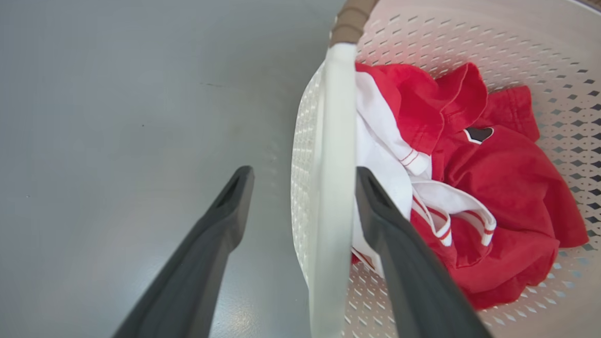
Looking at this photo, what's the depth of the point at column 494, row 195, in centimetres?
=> 20.4 cm
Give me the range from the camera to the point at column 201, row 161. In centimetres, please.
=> 23.9 cm
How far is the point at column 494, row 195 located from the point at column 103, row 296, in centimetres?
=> 35.2 cm
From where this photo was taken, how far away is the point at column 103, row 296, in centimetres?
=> 22.3 cm
